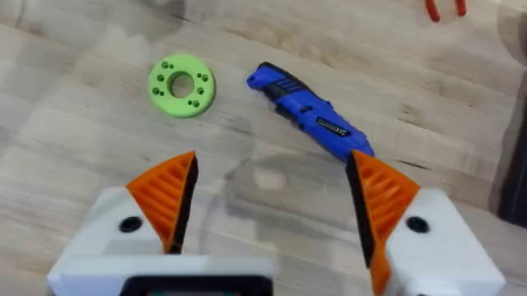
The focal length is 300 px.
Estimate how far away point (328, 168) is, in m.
0.440
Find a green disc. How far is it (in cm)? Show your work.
Position in the image: (179, 64)
Edge pixels: (148, 85), (214, 85)
Apparent size = 214 - 148 = 66 px
True size: about 8.9 cm
Depth = focal length * true size / apparent size = 300 * 8.9 / 66 = 40.5 cm
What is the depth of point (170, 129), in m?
0.430
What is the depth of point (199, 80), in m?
0.415
